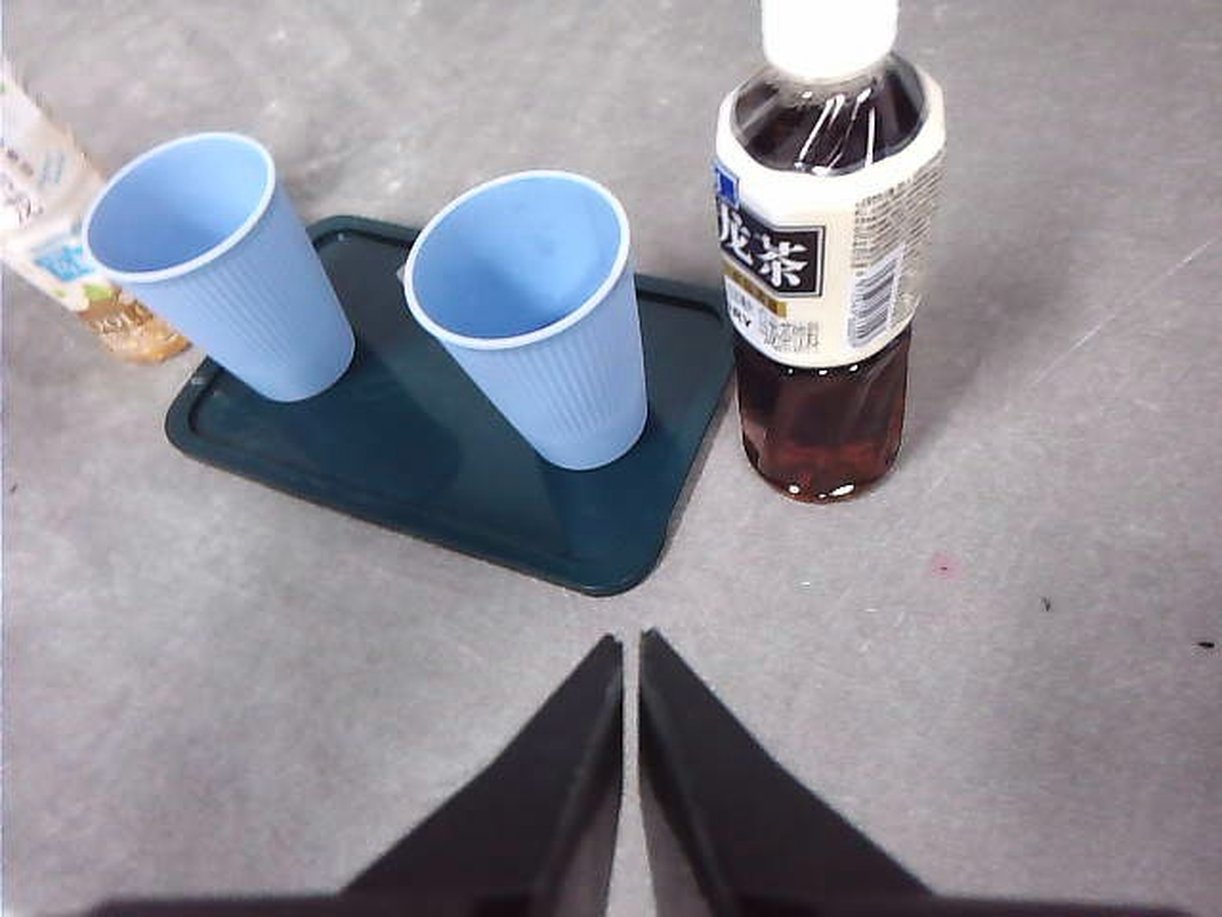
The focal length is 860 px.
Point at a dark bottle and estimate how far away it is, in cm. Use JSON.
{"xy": [827, 247], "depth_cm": 22.9}
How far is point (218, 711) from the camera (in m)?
0.360
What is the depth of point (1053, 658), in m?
0.312
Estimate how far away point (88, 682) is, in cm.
37.7
